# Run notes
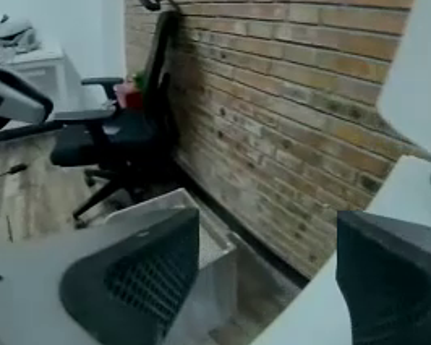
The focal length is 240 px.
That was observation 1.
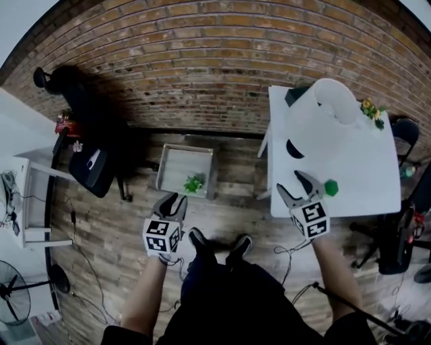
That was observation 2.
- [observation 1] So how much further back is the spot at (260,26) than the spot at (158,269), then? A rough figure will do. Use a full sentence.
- Subtracting the depth of the spot at (158,269) from that of the spot at (260,26) gives 24 inches.
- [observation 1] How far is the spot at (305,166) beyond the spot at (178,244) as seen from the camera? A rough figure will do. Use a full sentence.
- Relative to the spot at (178,244), the spot at (305,166) is further back by 26 inches.
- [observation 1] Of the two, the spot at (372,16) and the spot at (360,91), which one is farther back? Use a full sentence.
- Checking the spot at (372,16) against the spot at (360,91), the farther from the camera turns out to be the spot at (360,91).
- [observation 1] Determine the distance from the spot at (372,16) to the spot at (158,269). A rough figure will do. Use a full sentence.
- The spot at (372,16) and the spot at (158,269) sit about 24 inches from each other.
